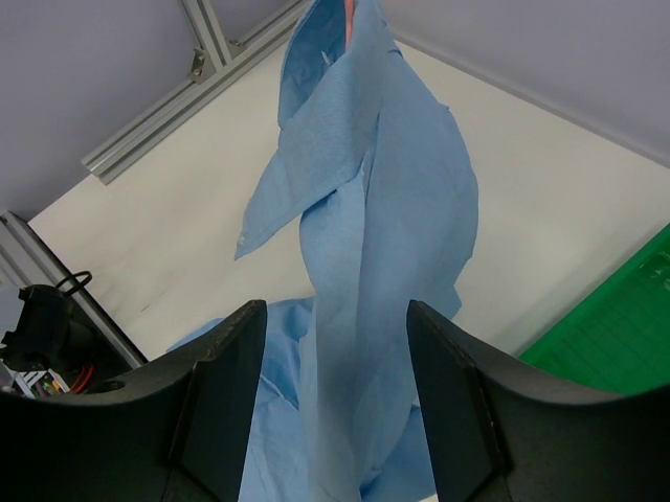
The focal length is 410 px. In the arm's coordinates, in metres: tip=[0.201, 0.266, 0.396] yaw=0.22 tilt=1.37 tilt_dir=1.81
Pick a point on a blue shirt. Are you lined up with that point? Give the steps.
Blue shirt: pixel (382, 200)
Going straight down, the gripper lands at: (339, 324)
Error right in the image: about 0.020 m
Error up in the image: about 0.057 m
Image right, in the arm's axes = (cos(yaw), sin(yaw)) = (cos(0.22), sin(0.22)) = (0.976, 0.218)
Image up, in the arm's axes = (-sin(yaw), cos(yaw)) = (-0.218, 0.976)
Move = error right * image right + error up * image up = 0.020 * (0.976, 0.218) + 0.057 * (-0.218, 0.976) = (0.007, 0.060) m
New position = tip + move = (0.201, 0.266) + (0.007, 0.060) = (0.208, 0.326) m
Length of the move = sqrt(0.007^2 + 0.060^2) = 0.060 m
Lined up (within 0.02 m)? 0.060 >= 0.02, so no
